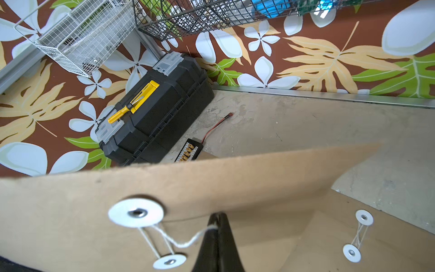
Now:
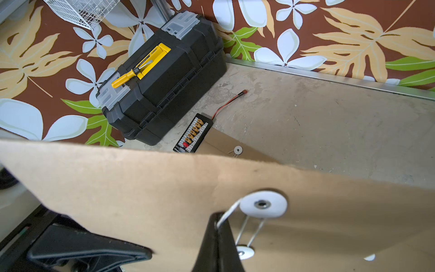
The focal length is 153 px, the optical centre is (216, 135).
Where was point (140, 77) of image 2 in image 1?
[133, 112]
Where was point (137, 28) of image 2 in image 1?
[133, 69]
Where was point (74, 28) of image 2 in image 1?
[77, 76]
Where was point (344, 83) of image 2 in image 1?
[320, 97]
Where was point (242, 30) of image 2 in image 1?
[223, 61]
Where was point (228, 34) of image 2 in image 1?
[212, 65]
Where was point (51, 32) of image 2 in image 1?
[57, 82]
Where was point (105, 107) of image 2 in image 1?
[102, 141]
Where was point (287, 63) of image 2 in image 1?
[267, 85]
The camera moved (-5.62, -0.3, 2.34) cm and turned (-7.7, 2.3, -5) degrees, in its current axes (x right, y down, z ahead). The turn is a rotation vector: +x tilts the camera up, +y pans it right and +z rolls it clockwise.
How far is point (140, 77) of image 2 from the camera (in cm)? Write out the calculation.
In image 1: (133, 112)
Lens distortion: small
Corrected for the turn = (133, 112) rotated by (7.7, -2.3, 5) degrees = (125, 82)
Disparity in x = 125 − 140 = -15 px
Pixels from centre = 125 − 216 = -91 px
Depth = (focal length × move right − pixels from centre × move ahead) / disparity = (153 × (-5.62) − (-91) × 2.34) / (-15) = (-859.86 − (-212.94)) / (-15) = -646.92 / (-15) = 43.1 cm
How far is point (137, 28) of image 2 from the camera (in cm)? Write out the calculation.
In image 1: (133, 69)
Lens distortion: small, but non-square pixels can throw off triangulation
Depth by eye ≈ 56.4 cm
